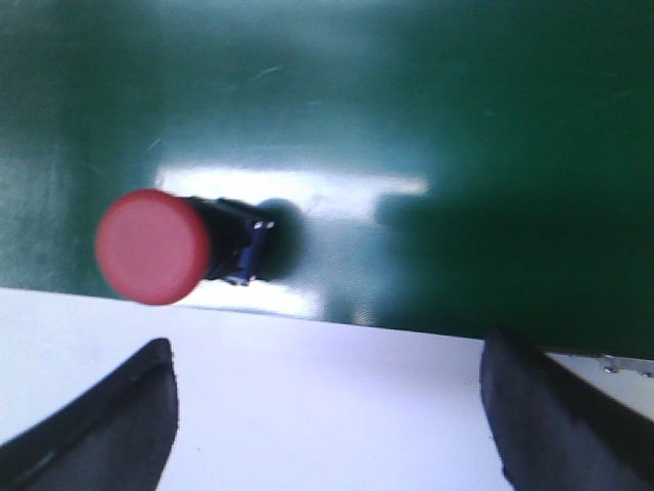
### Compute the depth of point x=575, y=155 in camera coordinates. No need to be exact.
21 cm

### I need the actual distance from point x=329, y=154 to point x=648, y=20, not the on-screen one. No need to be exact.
14 cm

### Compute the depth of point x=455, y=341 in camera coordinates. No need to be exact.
29 cm

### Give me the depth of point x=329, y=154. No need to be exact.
22 cm

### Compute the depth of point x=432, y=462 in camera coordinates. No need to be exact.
29 cm

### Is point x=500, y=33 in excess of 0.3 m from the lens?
no

